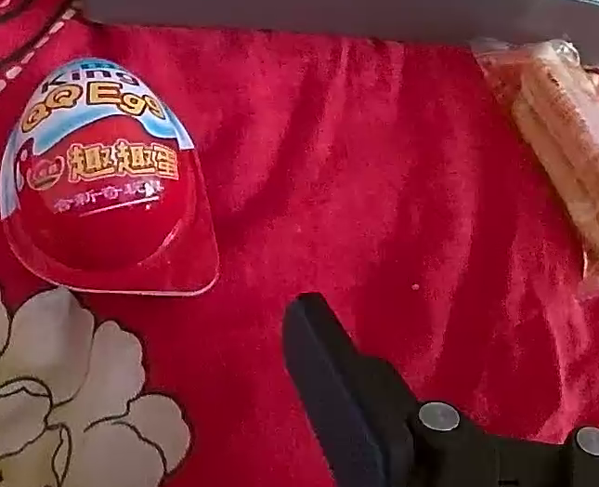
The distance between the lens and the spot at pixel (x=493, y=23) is 0.21 metres.
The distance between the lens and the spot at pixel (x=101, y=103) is 0.13 metres.
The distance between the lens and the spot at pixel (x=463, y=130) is 0.20 metres.
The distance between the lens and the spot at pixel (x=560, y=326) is 0.17 metres.
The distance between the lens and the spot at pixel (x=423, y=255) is 0.18 metres.
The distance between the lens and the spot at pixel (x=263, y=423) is 0.14 metres.
